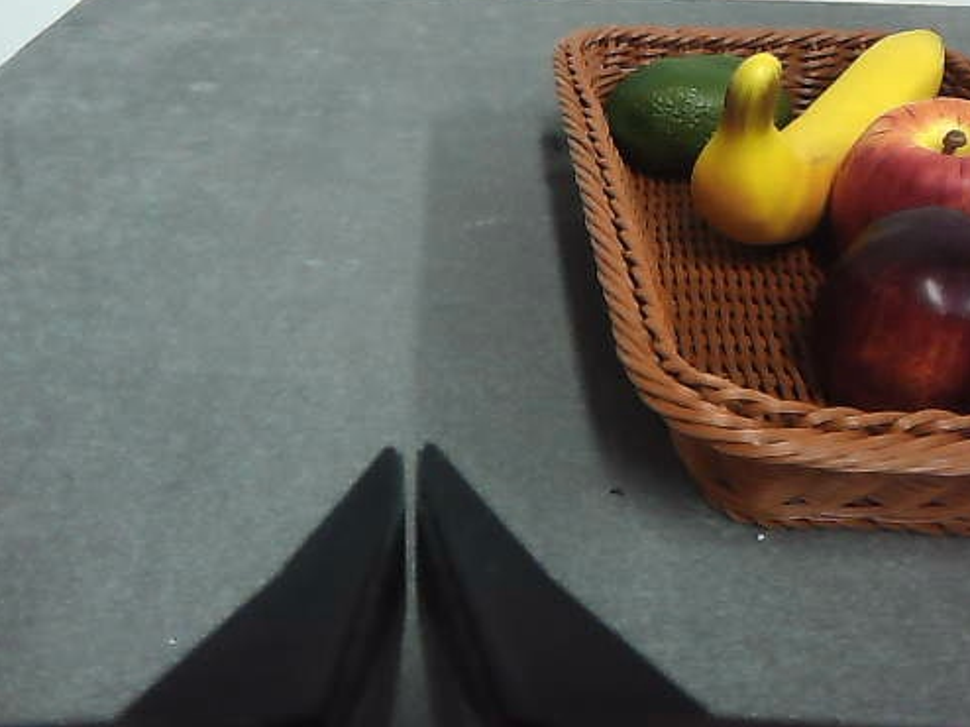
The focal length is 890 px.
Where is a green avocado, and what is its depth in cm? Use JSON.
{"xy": [676, 109], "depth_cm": 40.2}
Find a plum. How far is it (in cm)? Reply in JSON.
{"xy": [919, 307], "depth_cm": 25.0}
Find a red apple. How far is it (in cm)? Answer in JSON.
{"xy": [931, 162], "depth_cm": 30.8}
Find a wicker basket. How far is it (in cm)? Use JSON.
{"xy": [652, 356], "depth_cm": 23.4}
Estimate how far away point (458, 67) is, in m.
0.570
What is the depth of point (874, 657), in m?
0.229
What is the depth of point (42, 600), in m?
0.239
